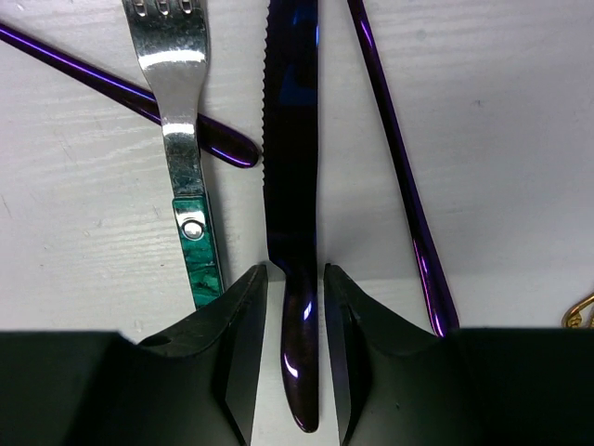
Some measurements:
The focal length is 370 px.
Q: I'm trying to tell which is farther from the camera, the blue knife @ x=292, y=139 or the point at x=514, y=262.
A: point at x=514, y=262
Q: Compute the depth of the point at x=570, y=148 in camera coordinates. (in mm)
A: 127
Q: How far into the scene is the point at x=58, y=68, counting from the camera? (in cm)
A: 11.7
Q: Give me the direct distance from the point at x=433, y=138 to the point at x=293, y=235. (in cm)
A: 6.0
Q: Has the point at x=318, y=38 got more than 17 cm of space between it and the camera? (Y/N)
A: N
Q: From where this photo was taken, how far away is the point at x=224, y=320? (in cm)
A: 8.7
